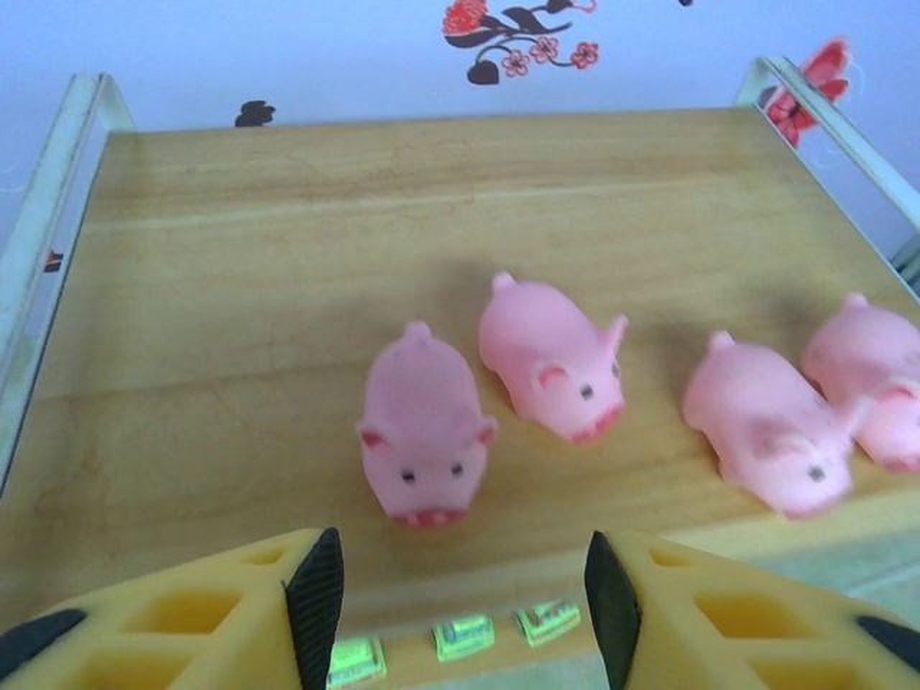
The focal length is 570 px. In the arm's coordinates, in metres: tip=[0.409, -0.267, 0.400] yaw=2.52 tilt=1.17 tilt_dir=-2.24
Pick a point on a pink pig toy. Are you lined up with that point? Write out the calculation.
Pink pig toy: pixel (554, 360)
Going straight down, the gripper lands at: (446, 595)
Error right in the picture: about 0.024 m
Error up in the picture: about 0.049 m
Picture right, in the arm's axes = (cos(yaw), sin(yaw)) = (cos(2.52), sin(2.52)) = (-0.813, 0.582)
Picture up, in the arm's axes = (-sin(yaw), cos(yaw)) = (-0.582, -0.813)
Move = error right * picture right + error up * picture up = 0.024 * (-0.813, 0.582) + 0.049 * (-0.582, -0.813) = (-0.048, -0.026) m
Goal = tip + move = (0.409, -0.267) + (-0.048, -0.026) = (0.361, -0.293) m
Length of the move = sqrt((-0.048)^2 + (-0.026)^2) = 0.055 m
Lined up (within 0.02 m)? 0.055 >= 0.02, so no
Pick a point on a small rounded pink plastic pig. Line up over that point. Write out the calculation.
Small rounded pink plastic pig: pixel (426, 434)
Going straight down, the gripper lands at: (446, 595)
Error right in the picture: about -0.008 m
Error up in the picture: about 0.028 m
Picture right, in the arm's axes = (cos(yaw), sin(yaw)) = (cos(2.52), sin(2.52)) = (-0.813, 0.582)
Picture up, in the arm's axes = (-sin(yaw), cos(yaw)) = (-0.582, -0.813)
Move = error right * picture right + error up * picture up = -0.008 * (-0.813, 0.582) + 0.028 * (-0.582, -0.813) = (-0.010, -0.027) m
Goal = tip + move = (0.409, -0.267) + (-0.010, -0.027) = (0.399, -0.294) m
Length of the move = sqrt((-0.010)^2 + (-0.027)^2) = 0.029 m
Lined up already (within 0.02 m)? 0.029 >= 0.02, so no
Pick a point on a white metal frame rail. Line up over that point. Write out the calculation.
White metal frame rail: pixel (91, 97)
Going straight down, the gripper lands at: (446, 595)
Error right in the picture: about -0.132 m
Error up in the picture: about 0.154 m
Picture right, in the arm's axes = (cos(yaw), sin(yaw)) = (cos(2.52), sin(2.52)) = (-0.813, 0.582)
Picture up, in the arm's axes = (-sin(yaw), cos(yaw)) = (-0.582, -0.813)
Move = error right * picture right + error up * picture up = -0.132 * (-0.813, 0.582) + 0.154 * (-0.582, -0.813) = (0.018, -0.202) m
Goal = tip + move = (0.409, -0.267) + (0.018, -0.202) = (0.427, -0.469) m
Length of the move = sqrt(0.018^2 + (-0.202)^2) = 0.203 m
Lined up already (within 0.02 m)? 0.203 >= 0.02, so no
